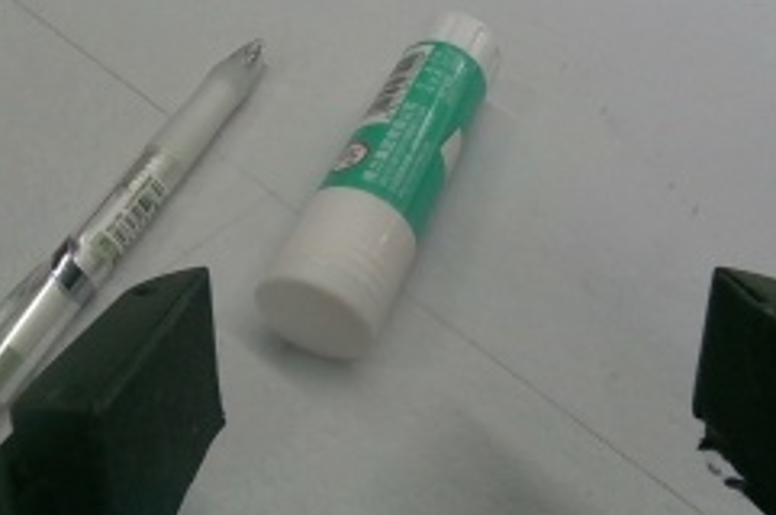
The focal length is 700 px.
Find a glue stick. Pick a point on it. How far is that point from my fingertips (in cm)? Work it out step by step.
Where the fingertips would meet: pixel (450, 313), depth ≈ 11.2 cm
Glue stick: pixel (326, 291), depth ≈ 13.2 cm
Forward = object depth - fingertip depth = 13.2 - 11.2 = 2.0 cm
Right of the fingertips ≈ -2.2 cm
Down from the fingertips ≈ -0.3 cm
Distance = sqrt(forward^2 + right^2 + down^2) = sqrt(2.0^2 + (-2.2)^2 + (-0.3)^2) = 3.0 cm
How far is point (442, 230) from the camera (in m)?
0.17
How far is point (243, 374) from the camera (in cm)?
14.7
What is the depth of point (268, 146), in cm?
18.8
